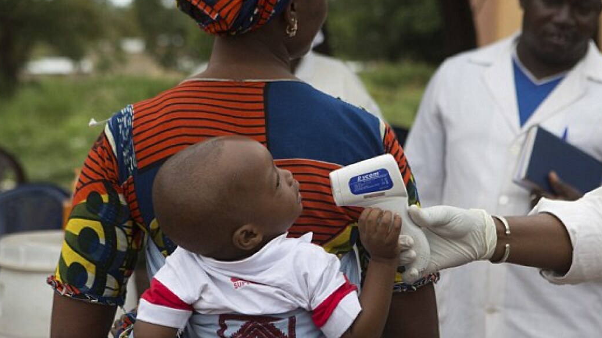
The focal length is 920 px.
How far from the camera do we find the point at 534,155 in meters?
2.75

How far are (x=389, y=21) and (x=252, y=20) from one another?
2164cm

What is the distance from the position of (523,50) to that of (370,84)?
15.7 meters

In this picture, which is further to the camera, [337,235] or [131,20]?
[131,20]

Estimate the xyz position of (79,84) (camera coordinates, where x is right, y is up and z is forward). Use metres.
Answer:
(-4.43, 1.69, 18.46)

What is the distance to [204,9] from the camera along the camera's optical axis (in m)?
1.57

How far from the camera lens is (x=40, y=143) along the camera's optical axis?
15.3 metres

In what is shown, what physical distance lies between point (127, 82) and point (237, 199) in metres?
16.4

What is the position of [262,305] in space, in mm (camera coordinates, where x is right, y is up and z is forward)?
(-63, -221, 1489)

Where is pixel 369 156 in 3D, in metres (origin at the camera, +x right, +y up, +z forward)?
(0.12, 0.02, 1.65)

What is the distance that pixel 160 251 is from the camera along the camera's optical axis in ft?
5.55

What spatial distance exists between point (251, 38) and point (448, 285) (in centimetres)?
163

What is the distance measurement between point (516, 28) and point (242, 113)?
8.73 meters

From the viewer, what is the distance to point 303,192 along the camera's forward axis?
1.61 meters

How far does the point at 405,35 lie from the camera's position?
22092 mm

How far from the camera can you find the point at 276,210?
1456mm

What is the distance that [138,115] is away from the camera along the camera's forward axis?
164 centimetres

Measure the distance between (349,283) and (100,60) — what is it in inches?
825

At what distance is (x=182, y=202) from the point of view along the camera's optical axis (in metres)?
1.44

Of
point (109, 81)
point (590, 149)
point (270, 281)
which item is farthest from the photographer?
point (109, 81)

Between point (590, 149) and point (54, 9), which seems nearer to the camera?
point (590, 149)

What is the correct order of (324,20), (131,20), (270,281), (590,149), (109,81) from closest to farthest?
1. (270,281)
2. (324,20)
3. (590,149)
4. (109,81)
5. (131,20)
